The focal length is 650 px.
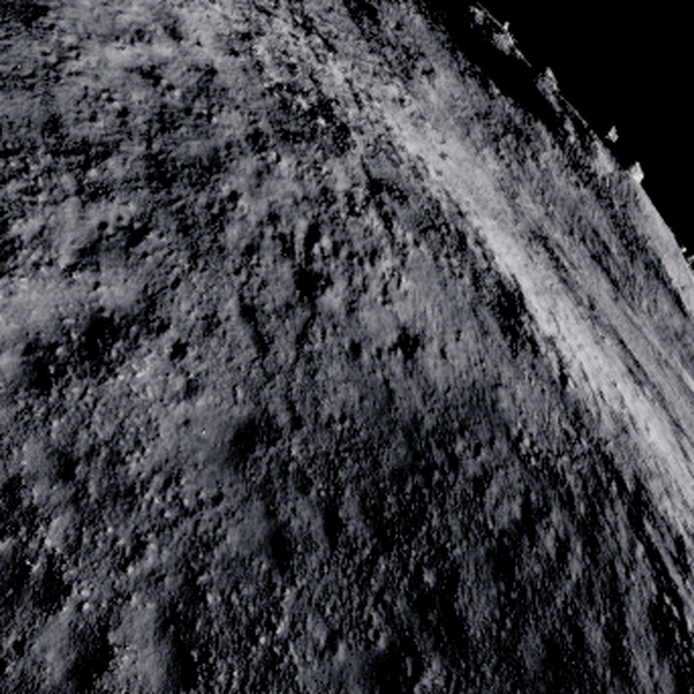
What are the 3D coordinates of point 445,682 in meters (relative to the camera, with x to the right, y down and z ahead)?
(1.51, 5.04, 9.76)

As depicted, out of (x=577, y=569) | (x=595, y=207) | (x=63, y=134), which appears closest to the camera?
(x=63, y=134)

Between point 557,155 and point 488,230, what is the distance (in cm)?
4958

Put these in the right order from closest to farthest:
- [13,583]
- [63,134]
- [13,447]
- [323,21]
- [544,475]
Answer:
[13,583]
[13,447]
[63,134]
[544,475]
[323,21]

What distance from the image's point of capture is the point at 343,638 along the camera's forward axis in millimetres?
9166

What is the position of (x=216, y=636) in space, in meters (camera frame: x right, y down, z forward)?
(-1.56, 3.51, 8.06)

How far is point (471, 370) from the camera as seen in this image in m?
17.1

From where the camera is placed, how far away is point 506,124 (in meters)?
66.8

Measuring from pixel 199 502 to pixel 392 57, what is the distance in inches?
1944

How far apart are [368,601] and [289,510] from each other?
181 cm

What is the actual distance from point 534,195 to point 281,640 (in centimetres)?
5437

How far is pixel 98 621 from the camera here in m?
7.35

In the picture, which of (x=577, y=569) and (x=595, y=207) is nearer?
(x=577, y=569)

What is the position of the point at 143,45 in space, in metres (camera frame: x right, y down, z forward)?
(-4.95, -7.40, 16.15)

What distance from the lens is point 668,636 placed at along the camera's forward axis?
14575mm

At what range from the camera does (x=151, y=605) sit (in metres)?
7.82

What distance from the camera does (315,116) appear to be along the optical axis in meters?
22.2

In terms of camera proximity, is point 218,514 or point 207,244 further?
point 207,244

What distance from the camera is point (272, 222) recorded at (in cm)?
1509

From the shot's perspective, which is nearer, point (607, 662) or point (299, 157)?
point (607, 662)

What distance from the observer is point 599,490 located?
17622mm

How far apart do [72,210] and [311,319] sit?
4.94m

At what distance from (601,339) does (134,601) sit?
3331 cm
